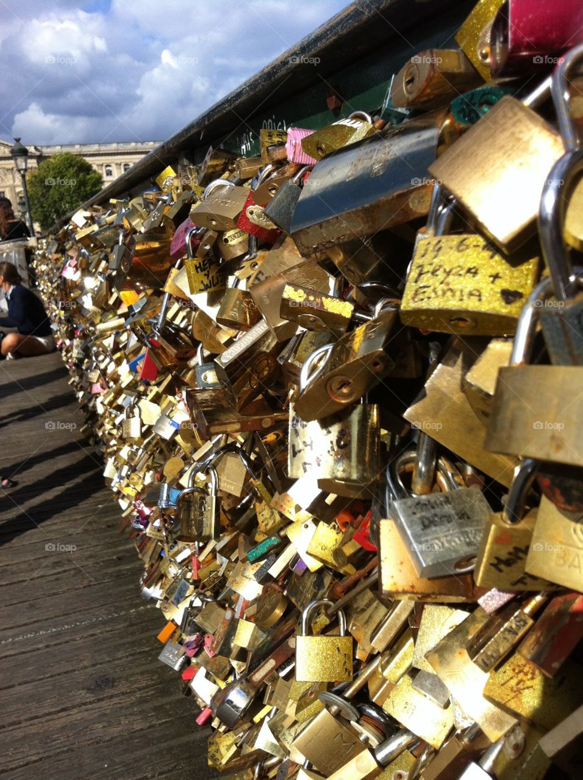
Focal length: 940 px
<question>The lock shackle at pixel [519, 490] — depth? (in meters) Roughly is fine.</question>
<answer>0.37 meters from the camera.</answer>
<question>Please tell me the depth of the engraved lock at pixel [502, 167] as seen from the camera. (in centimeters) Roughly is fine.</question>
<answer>It's roughly 38 centimeters from the lens.</answer>
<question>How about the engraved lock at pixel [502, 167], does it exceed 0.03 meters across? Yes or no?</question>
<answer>yes</answer>
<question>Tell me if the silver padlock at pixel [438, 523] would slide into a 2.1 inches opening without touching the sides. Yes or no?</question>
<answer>yes</answer>
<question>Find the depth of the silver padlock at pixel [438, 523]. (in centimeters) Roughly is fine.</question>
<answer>41 centimeters or so.</answer>
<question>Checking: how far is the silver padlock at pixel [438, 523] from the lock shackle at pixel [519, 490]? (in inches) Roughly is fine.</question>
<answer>About 2 inches apart.</answer>
